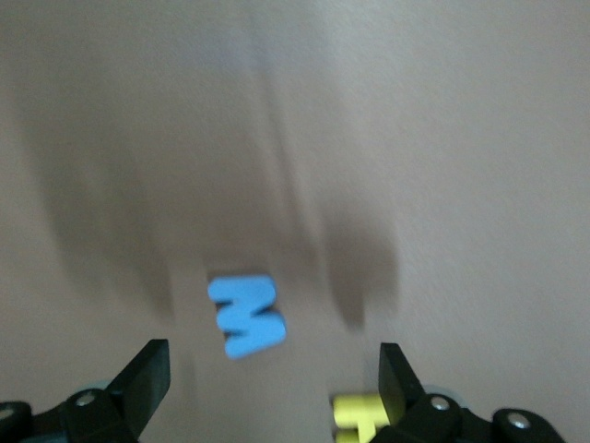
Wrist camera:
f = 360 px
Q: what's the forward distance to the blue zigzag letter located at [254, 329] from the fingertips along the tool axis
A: ~7 mm
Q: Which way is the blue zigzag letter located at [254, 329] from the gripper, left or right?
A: left
